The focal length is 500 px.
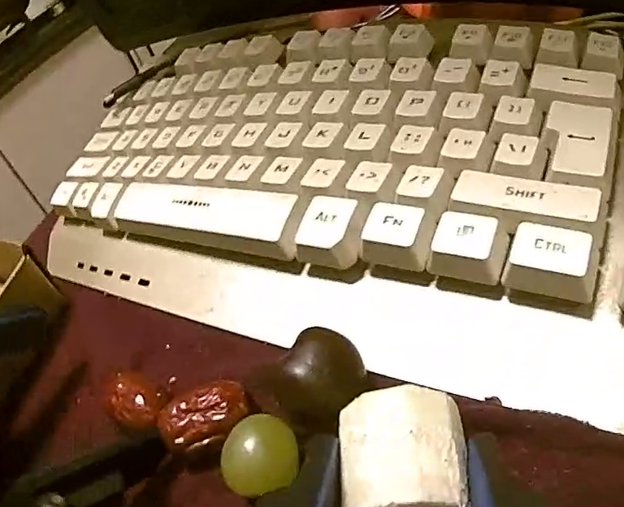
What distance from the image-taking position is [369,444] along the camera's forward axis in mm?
106

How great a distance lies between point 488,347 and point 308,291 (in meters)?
0.066

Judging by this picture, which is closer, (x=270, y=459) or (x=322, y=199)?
(x=270, y=459)

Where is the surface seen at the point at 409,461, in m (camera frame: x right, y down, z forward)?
(0.020, 0.045, 0.099)

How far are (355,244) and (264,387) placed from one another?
55mm

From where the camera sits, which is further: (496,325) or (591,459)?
(496,325)

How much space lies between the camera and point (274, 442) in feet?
0.409

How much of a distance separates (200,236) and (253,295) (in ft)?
0.111

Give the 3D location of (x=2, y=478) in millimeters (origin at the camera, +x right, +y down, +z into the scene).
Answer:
(-141, 89, 172)

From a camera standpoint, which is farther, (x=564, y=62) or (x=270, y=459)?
(x=564, y=62)

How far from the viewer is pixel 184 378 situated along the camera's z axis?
0.173 m

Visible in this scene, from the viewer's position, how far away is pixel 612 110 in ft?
0.477

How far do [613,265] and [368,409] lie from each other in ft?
0.285

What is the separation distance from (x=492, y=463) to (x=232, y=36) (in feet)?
0.929

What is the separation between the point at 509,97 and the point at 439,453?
12.8 centimetres

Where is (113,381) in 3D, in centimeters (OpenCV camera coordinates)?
(-7.1, 4.2, 16.2)

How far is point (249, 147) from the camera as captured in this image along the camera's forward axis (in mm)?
209

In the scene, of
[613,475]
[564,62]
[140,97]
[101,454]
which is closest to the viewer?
[613,475]

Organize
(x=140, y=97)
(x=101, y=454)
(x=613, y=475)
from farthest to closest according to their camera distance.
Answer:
(x=140, y=97)
(x=101, y=454)
(x=613, y=475)

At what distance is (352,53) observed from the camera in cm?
21.7

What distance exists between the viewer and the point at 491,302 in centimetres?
14.3

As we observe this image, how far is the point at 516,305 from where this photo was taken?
0.456 feet

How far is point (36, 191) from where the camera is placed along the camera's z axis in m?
0.930
